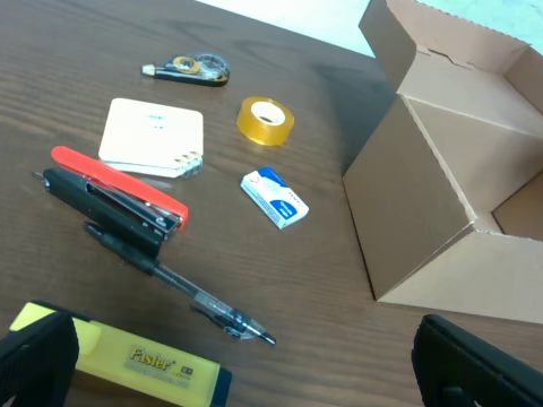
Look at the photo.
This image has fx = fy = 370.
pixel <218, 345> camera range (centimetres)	22.0
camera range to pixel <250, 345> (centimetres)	22.8
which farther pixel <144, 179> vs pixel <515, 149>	pixel <515, 149>
